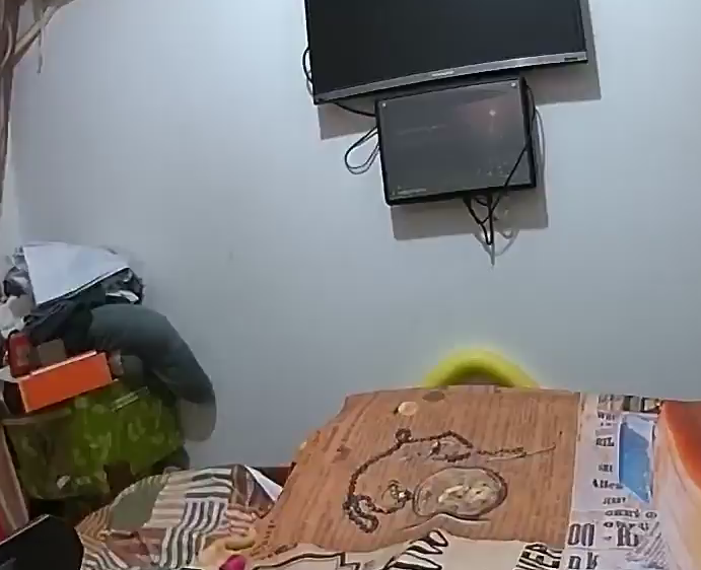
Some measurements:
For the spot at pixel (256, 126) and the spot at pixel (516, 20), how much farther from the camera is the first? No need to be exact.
38 centimeters

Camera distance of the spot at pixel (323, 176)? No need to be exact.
179 centimeters

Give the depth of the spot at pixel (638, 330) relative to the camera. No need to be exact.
151 centimeters

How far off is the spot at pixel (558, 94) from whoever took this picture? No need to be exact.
152 centimeters

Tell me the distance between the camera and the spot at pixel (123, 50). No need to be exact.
202 centimeters

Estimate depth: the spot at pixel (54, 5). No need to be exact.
214 centimeters

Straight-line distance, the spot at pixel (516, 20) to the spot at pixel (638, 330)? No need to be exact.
87 centimeters

